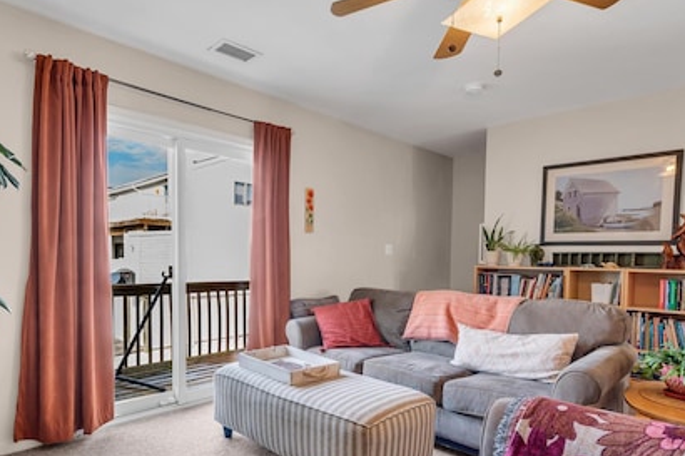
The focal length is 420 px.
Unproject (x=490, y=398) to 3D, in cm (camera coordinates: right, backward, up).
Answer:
(77, -230, -91)

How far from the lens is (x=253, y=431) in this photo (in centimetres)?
220

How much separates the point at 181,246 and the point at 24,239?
39.0 inches

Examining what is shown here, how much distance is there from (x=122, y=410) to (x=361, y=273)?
2565 millimetres

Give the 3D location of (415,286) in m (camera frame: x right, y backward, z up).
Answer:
(0.84, -5.17, -0.71)

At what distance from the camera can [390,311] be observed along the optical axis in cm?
353

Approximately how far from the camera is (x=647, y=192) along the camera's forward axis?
375cm

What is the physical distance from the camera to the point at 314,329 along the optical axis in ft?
11.0

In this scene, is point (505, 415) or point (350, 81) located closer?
point (505, 415)

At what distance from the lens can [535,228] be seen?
4289 millimetres

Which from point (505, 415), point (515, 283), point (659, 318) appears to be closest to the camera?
point (505, 415)

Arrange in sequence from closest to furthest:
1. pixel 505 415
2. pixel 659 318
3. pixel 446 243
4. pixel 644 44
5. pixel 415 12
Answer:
pixel 505 415
pixel 415 12
pixel 644 44
pixel 659 318
pixel 446 243

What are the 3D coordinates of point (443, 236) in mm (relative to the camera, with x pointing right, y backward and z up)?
(1274, -5626, -120)

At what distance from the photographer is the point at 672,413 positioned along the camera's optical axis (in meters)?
1.91

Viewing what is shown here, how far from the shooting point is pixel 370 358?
9.66 feet

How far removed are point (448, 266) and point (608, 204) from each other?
213 centimetres

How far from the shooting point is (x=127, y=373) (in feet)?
11.4

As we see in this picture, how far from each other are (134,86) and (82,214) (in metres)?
0.94

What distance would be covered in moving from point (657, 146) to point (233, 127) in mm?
3452

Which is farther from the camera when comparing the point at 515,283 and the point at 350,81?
the point at 515,283

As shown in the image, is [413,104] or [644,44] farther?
[413,104]

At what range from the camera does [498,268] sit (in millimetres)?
4221

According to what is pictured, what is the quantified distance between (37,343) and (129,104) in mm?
1582
